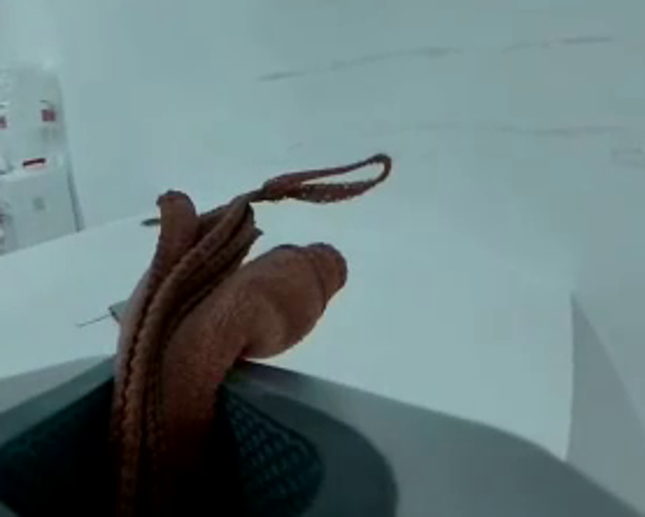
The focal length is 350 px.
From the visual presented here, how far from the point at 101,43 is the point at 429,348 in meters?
1.176

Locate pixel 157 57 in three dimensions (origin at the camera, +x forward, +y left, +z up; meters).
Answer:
(0.732, 0.390, 0.515)

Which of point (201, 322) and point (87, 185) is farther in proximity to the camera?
point (87, 185)

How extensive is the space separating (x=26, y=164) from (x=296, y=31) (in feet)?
4.310

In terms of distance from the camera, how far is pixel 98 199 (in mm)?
1127

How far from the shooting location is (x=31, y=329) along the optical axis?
0.367m

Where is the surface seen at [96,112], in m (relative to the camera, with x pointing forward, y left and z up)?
(0.961, 0.747, 0.495)

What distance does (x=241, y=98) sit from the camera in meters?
0.661

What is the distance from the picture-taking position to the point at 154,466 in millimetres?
77

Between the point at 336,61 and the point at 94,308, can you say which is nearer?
the point at 94,308

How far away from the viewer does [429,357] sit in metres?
0.402

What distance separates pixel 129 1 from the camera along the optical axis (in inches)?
27.63

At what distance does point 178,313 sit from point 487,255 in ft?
1.774

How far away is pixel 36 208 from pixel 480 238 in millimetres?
1529

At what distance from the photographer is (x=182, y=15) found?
25.38 inches

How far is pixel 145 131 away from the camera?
85.0cm

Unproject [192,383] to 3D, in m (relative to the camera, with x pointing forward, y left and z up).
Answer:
(0.081, 0.029, -0.031)

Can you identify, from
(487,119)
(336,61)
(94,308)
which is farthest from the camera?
(336,61)

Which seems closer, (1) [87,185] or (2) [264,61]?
(2) [264,61]

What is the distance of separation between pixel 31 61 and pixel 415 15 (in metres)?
1.784

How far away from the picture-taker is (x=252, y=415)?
0.255 feet

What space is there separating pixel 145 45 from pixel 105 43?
9.41 inches

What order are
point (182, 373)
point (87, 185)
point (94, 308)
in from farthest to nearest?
point (87, 185) → point (94, 308) → point (182, 373)
